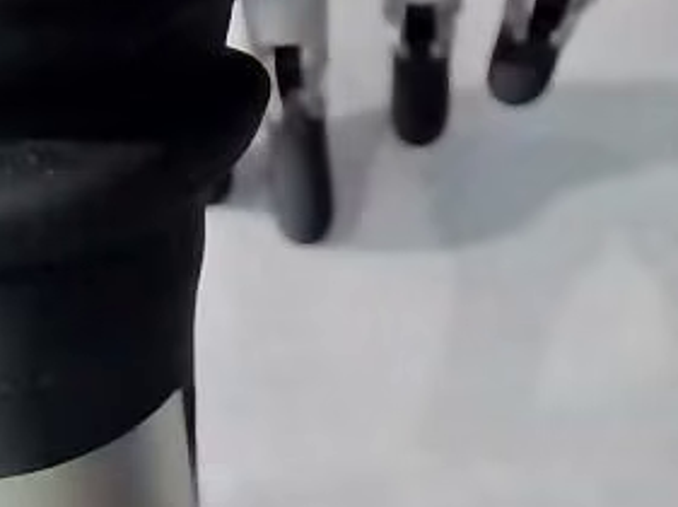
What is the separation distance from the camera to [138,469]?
0.070m

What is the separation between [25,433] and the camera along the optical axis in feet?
0.192

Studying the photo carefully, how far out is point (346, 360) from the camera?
0.671 feet

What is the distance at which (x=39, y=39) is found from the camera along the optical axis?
0.045 meters

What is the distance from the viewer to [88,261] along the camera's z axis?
54 millimetres

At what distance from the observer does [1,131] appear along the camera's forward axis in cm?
4.8

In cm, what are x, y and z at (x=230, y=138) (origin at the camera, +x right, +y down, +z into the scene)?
(-0.9, -1.0, 5.9)

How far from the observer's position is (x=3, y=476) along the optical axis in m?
0.060

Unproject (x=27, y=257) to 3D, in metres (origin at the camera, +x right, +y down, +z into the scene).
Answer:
(-0.021, 0.000, 0.050)

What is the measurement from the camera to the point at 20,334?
54 millimetres

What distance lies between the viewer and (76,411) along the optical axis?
0.195ft

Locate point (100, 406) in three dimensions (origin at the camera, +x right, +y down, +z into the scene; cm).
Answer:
(-2.0, 1.3, 6.1)
